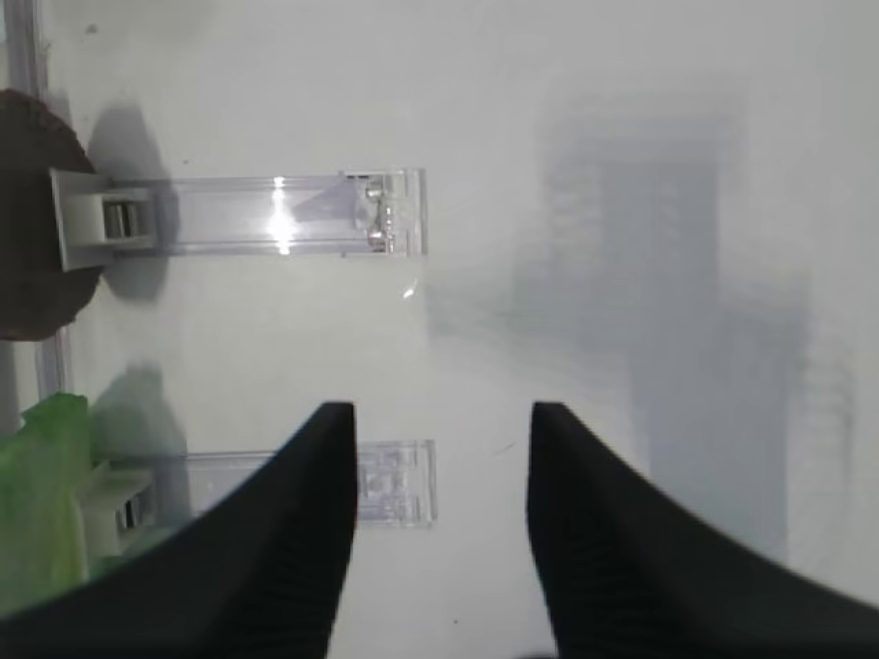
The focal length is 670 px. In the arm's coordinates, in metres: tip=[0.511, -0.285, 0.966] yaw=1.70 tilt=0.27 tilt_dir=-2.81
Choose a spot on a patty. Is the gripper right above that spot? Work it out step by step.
Patty: at (28, 220)
Where the gripper would land: (460, 317)
Error right in the picture ≈ -0.152 m
Error up in the picture ≈ 0.041 m
Picture right, in the arm's axes = (cos(yaw), sin(yaw)) = (cos(1.70), sin(1.70)) = (-0.129, 0.992)
Picture up, in the arm's axes = (-sin(yaw), cos(yaw)) = (-0.992, -0.129)
Move = error right × picture right + error up × picture up = -0.152 × (-0.129, 0.992) + 0.041 × (-0.992, -0.129) = (-0.021, -0.156) m
New position = tip + move = (0.511, -0.285) + (-0.021, -0.156) = (0.490, -0.441) m
Length of the move = √((-0.021)² + (-0.156)²) = 0.157 m
Lined up (within 0.02 m)? 0.157 ≥ 0.02, so no
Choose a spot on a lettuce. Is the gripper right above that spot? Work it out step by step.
Lettuce: at (43, 494)
Where the gripper would land: (460, 317)
Error right in the picture ≈ -0.151 m
Error up in the picture ≈ -0.059 m
Picture right, in the arm's axes = (cos(yaw), sin(yaw)) = (cos(1.70), sin(1.70)) = (-0.129, 0.992)
Picture up, in the arm's axes = (-sin(yaw), cos(yaw)) = (-0.992, -0.129)
Move = error right × picture right + error up × picture up = -0.151 × (-0.129, 0.992) + (-0.059) × (-0.992, -0.129) = (0.078, -0.142) m
New position = tip + move = (0.511, -0.285) + (0.078, -0.142) = (0.589, -0.427) m
Length of the move = √(0.078² + (-0.142)²) = 0.162 m
Lined up (within 0.02 m)? 0.162 ≥ 0.02, so no
